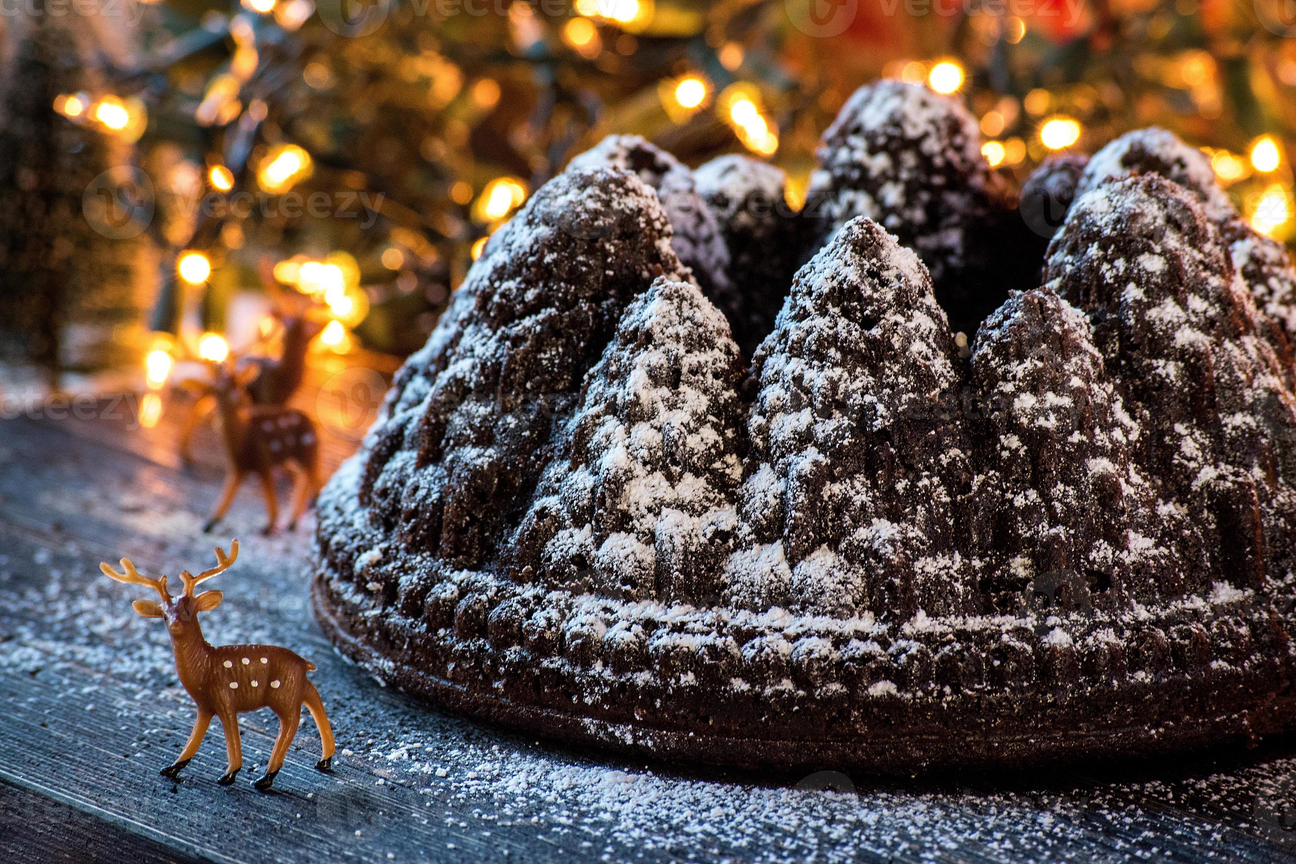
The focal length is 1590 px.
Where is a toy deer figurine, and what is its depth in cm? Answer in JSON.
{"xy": [228, 672], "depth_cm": 27.3}
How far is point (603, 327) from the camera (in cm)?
30.2
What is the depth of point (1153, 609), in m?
0.28
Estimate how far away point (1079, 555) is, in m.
0.28
